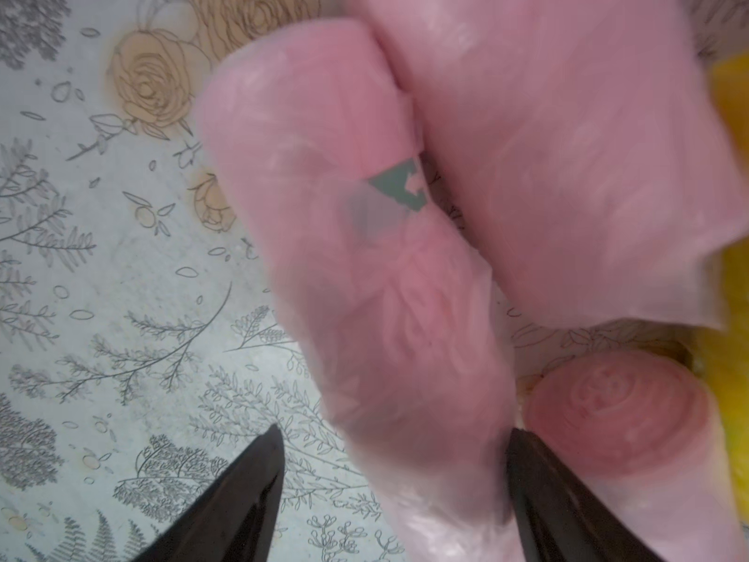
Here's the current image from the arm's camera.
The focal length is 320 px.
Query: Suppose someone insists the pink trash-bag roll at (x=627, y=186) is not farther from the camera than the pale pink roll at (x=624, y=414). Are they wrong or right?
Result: right
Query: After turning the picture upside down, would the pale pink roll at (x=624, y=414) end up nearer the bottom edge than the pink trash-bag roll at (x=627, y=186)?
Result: no
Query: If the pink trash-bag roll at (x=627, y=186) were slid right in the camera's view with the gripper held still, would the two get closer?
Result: no
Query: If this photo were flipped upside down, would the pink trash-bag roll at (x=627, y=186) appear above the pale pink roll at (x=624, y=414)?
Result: no
